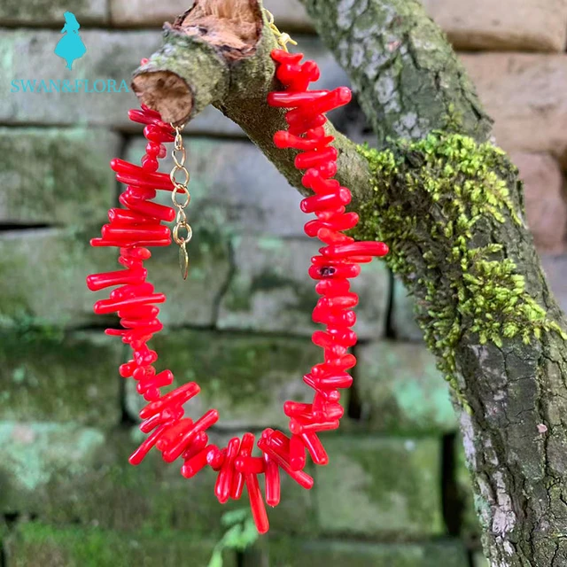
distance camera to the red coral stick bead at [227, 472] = 154 mm
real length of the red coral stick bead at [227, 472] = 13 mm
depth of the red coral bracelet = 147 mm
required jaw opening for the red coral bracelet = 51 mm
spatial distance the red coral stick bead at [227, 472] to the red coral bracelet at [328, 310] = 39 mm
